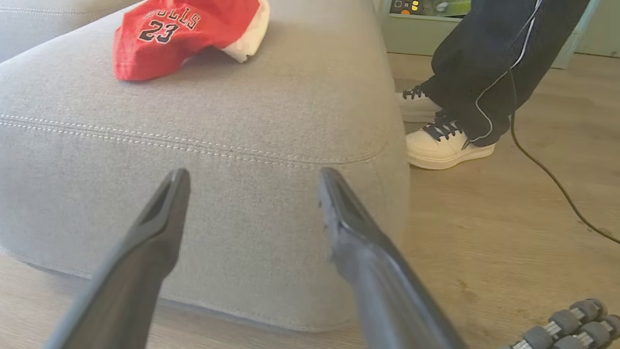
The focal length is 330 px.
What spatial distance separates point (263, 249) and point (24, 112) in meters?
0.291

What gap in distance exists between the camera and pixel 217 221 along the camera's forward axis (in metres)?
0.317

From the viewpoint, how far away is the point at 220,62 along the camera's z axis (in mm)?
363

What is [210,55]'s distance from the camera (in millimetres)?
374

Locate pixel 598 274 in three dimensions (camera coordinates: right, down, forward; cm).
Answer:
(53.9, 18.7, 69.7)

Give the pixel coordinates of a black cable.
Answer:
(575, 209)

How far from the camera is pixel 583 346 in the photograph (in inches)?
13.77

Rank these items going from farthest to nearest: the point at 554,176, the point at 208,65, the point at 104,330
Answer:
the point at 554,176, the point at 208,65, the point at 104,330

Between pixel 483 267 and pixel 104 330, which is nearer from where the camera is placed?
pixel 104 330

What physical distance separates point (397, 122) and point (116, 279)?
362 millimetres

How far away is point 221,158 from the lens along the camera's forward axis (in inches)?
11.66

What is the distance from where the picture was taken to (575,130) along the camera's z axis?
1133 millimetres

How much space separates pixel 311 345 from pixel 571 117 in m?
1.203

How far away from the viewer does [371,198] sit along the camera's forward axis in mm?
317

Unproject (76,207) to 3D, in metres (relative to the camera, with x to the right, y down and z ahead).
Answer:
(-0.252, 0.038, 0.332)

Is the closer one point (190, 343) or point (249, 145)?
point (249, 145)

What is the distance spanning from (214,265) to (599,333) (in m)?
0.381

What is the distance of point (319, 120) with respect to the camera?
0.321 meters

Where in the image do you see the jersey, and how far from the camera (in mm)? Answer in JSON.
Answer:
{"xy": [184, 20], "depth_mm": 322}

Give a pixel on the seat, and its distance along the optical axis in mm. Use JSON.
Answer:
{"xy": [212, 127], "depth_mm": 303}
